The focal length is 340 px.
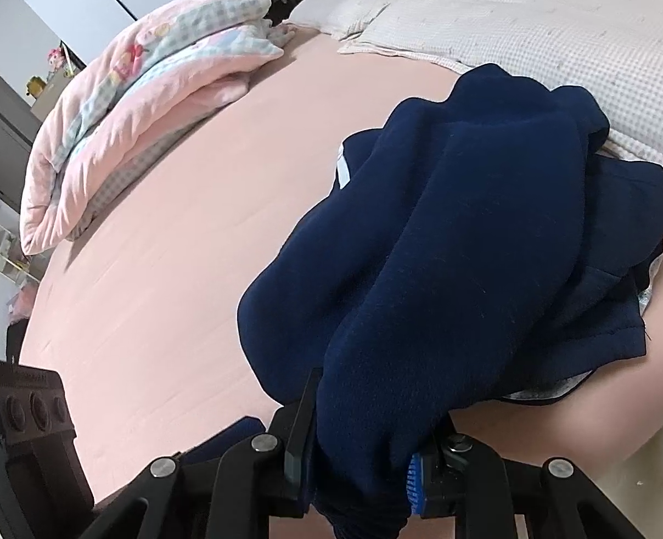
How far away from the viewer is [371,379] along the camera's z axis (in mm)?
83

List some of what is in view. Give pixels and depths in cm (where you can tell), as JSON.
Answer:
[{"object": "checked white quilt", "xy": [612, 51]}, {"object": "folded pink duvet", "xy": [145, 95], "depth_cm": 61.9}]

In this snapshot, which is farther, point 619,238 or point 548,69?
point 548,69

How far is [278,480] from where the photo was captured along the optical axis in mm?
69

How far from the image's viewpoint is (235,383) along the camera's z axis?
0.261 metres

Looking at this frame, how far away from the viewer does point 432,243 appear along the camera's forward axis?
9.6 centimetres

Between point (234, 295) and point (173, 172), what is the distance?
1.590 feet

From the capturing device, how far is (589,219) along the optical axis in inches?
4.53

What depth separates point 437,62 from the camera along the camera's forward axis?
370mm

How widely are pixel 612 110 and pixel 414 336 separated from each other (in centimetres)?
25.9

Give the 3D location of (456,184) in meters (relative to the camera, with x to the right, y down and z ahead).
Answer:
(0.042, -0.029, 0.107)

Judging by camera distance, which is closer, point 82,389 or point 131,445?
point 131,445

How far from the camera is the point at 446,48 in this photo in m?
0.348

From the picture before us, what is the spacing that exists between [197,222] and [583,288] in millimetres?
452

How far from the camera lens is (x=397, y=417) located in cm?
7.8

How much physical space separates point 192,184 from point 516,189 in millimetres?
550

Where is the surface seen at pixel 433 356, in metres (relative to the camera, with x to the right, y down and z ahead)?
(0.026, 0.023, 0.083)
